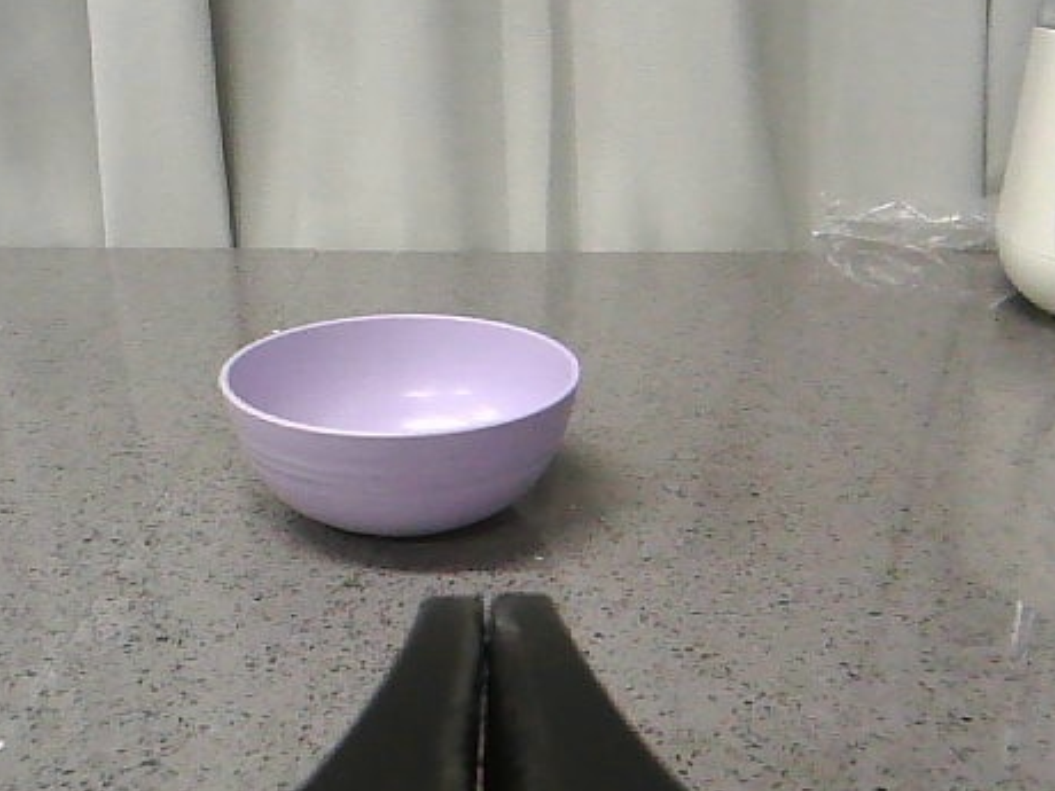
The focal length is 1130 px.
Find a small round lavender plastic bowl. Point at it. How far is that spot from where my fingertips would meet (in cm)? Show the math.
Where the fingertips would meet: at (488, 678), depth ≈ 12.0 cm
Small round lavender plastic bowl: at (402, 452), depth ≈ 36.6 cm
Forward = object depth - fingertip depth = 36.6 - 12.0 = 24.6 cm
Right of the fingertips ≈ -2.7 cm
Down from the fingertips ≈ -1.1 cm
Total distance = √(forward² + right² + down²) = √(24.6² + (-2.7)² + (-1.1)²) = 24.8 cm
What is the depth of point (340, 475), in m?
0.374
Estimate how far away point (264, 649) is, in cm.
35.3
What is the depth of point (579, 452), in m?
0.493
